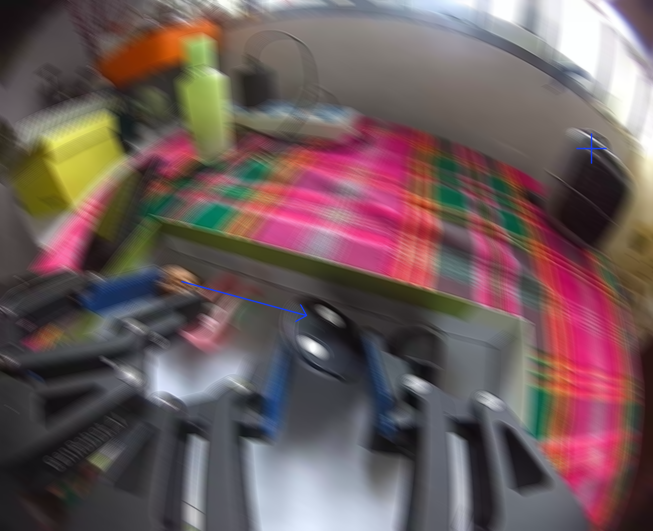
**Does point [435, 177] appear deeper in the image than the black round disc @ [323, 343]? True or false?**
True

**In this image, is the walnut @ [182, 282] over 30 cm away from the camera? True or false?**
False

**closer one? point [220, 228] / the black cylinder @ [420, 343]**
black cylinder @ [420, 343]

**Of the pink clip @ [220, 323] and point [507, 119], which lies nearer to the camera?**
pink clip @ [220, 323]

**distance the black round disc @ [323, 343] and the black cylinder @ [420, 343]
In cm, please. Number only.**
4.6

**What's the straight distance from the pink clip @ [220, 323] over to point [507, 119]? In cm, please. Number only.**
51.6

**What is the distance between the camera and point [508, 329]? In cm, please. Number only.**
10.9

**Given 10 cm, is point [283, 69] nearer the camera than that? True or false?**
False

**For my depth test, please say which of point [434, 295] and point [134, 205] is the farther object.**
point [134, 205]

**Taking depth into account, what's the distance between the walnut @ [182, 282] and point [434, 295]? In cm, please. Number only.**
13.6

